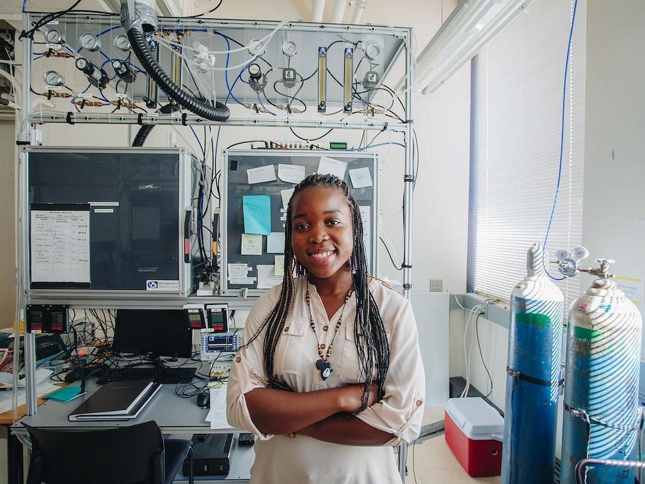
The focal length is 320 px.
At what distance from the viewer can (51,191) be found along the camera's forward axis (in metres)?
1.50

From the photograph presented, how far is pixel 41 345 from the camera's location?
6.68 ft

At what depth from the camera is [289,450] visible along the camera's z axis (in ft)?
2.89

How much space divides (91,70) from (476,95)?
2.91 metres

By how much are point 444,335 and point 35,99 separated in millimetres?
3893

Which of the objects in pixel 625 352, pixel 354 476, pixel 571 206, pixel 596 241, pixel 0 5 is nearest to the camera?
pixel 354 476

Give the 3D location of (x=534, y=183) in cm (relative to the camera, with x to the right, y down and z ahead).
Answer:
(147, -41, 218)

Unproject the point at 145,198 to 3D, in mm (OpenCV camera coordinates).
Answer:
(-857, -210, 1521)

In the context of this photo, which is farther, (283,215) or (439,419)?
(439,419)

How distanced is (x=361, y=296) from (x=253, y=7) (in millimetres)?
3066

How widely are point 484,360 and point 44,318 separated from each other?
294cm

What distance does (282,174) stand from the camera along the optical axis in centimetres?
158

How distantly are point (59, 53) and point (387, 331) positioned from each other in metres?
1.96

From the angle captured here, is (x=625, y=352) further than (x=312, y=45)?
No

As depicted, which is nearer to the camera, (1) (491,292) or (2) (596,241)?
(2) (596,241)

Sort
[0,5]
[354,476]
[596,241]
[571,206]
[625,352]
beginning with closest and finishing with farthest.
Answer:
[354,476]
[625,352]
[596,241]
[571,206]
[0,5]

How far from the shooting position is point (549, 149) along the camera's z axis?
2062mm

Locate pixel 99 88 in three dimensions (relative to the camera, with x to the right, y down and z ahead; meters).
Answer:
(-1.12, -0.77, 1.58)

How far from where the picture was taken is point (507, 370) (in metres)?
1.52

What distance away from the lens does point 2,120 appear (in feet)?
9.75

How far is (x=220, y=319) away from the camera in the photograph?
62.4 inches

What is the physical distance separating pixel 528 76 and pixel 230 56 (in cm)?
205

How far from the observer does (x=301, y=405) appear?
0.82 meters
